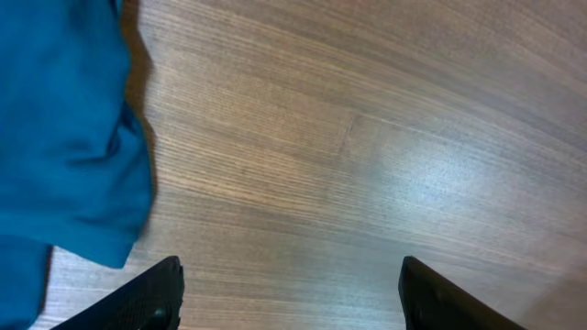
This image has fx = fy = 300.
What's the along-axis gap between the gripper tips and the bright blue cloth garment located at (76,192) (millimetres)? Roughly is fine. Roughly 88 millimeters.
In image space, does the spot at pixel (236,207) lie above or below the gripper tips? Above.
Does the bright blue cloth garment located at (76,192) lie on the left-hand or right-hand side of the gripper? Left.
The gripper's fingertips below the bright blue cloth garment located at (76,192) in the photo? Yes.
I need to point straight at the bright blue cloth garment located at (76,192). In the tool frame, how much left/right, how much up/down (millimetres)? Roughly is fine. Left 136 millimeters, then down 25 millimeters.
